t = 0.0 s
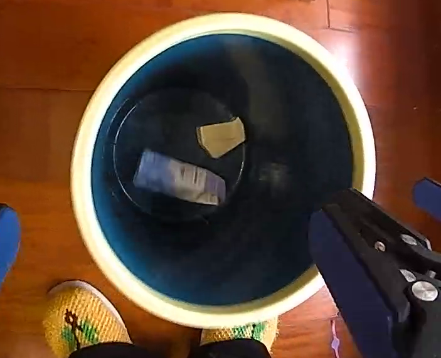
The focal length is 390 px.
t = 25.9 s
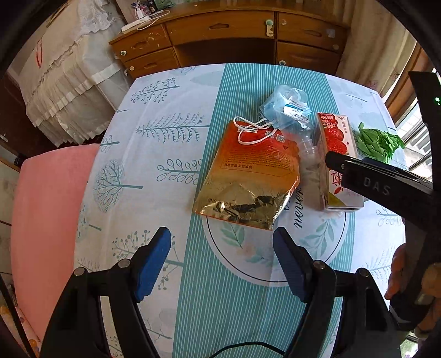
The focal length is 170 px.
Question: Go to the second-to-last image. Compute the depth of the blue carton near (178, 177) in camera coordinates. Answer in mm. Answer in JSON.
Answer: {"result_mm": 505}

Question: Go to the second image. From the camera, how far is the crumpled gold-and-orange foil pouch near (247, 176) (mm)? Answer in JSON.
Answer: {"result_mm": 196}

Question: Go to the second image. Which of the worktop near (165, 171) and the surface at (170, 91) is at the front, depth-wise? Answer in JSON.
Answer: {"result": "worktop near (165, 171)"}

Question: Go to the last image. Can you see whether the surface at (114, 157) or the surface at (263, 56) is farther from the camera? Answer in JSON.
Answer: {"result": "surface at (263, 56)"}

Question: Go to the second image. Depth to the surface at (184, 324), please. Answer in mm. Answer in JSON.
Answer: {"result_mm": 172}

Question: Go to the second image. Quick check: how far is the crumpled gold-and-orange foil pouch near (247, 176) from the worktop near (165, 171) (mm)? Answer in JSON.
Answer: {"result_mm": 125}

